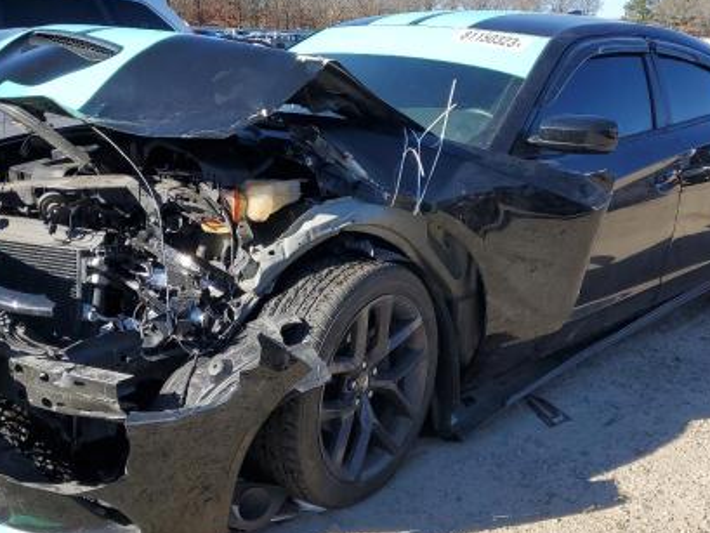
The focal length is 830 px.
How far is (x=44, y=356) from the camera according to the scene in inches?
90.6

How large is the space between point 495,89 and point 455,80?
0.66 feet

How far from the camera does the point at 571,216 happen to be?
3238 millimetres

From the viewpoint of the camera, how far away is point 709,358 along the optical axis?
177 inches

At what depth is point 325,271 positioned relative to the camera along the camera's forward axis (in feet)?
8.72

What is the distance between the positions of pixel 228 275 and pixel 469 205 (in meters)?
0.93

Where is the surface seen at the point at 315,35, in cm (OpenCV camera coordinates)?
(-22, -130, 468)

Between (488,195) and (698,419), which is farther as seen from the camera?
(698,419)

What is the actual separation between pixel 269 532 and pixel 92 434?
26.4 inches

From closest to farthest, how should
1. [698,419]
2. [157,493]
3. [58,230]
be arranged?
[157,493]
[58,230]
[698,419]

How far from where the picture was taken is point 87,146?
3226 mm

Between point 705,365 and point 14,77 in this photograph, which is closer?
point 14,77

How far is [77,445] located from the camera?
8.04 ft

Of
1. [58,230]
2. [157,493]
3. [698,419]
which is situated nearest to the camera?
[157,493]

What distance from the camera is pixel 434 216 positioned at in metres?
2.90

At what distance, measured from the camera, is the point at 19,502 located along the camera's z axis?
2.33 metres

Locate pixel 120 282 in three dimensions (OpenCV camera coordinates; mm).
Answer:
(-749, 50, 2647)

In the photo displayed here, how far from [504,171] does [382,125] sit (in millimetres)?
504

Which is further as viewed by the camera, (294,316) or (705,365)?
(705,365)

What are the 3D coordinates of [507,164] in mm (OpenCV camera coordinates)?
(577, -387, 3155)

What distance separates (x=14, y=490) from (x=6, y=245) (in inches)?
35.7

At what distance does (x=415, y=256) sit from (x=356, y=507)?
888 millimetres

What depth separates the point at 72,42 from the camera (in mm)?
3011
